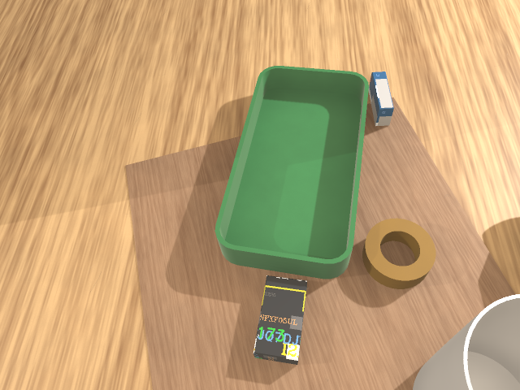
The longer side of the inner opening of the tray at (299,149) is 8 inches.
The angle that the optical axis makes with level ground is 57°.
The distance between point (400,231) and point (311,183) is 4 inches.
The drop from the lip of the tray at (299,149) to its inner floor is 1 inch.
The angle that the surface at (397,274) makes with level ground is 0°.
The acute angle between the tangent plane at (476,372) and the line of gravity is 90°.
